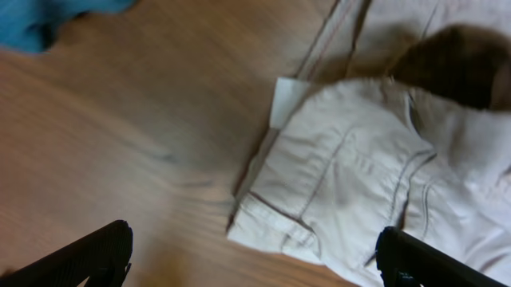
Q: Is the cloth @ (x=33, y=18) on the gripper's right or left side?
A: Left.
Q: Tell me how far into the scene the cloth @ (x=33, y=18) sits, measured from the camera. A rough figure will do.
A: Roughly 13 cm from the viewpoint.
